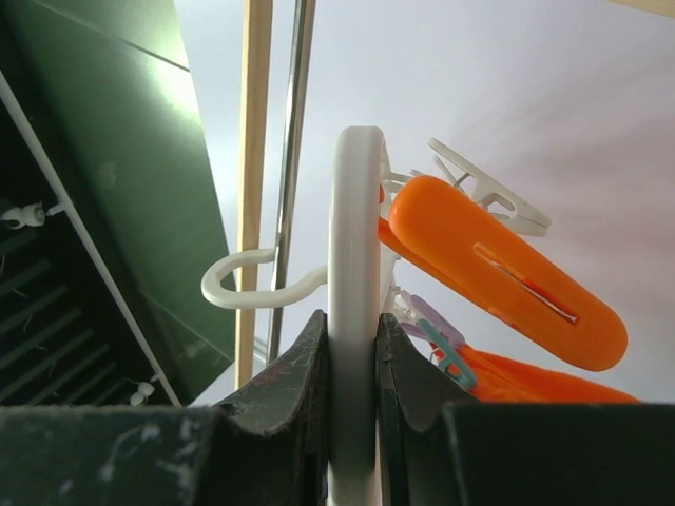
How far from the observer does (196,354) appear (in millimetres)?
2096

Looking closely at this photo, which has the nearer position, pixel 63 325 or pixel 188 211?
pixel 188 211

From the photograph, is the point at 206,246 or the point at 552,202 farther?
the point at 206,246

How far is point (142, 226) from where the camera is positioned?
5.138ft

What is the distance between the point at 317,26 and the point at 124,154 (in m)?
1.023

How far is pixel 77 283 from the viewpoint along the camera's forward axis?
2.039 metres

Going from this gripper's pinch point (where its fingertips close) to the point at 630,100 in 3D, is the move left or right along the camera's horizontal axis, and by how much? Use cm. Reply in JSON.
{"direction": "right", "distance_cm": 20.7}

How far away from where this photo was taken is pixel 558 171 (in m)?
0.384

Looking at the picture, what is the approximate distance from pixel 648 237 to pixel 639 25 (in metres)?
0.170

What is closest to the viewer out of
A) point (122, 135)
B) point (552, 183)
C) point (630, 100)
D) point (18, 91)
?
point (630, 100)

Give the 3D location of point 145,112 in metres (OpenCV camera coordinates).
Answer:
(-0.452, -0.333, 1.112)

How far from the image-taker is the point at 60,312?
207.1 cm

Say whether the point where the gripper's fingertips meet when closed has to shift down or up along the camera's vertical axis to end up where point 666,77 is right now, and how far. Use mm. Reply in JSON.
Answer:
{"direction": "up", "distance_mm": 143}

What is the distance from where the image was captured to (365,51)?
17.42 inches

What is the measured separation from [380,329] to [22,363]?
2.390m

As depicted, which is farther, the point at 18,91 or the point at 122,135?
the point at 18,91

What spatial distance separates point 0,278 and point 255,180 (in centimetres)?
192.1

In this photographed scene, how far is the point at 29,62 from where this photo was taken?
132.1 cm

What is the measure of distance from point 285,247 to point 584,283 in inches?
12.00

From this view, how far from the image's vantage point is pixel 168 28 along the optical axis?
2.852ft

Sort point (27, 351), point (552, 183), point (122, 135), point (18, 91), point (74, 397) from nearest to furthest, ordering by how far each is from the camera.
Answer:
point (552, 183), point (122, 135), point (18, 91), point (27, 351), point (74, 397)

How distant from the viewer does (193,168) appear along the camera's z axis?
1139mm

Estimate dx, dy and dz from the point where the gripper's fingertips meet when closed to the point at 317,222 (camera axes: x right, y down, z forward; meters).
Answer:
(-0.034, -0.065, 0.512)

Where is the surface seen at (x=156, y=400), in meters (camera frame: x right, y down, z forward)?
(-1.006, 0.823, 2.615)

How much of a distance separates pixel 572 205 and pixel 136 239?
1.578m

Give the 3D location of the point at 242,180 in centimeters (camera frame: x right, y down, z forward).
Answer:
(-6.2, -4.7, 30.3)

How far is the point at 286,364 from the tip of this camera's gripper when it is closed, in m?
0.053
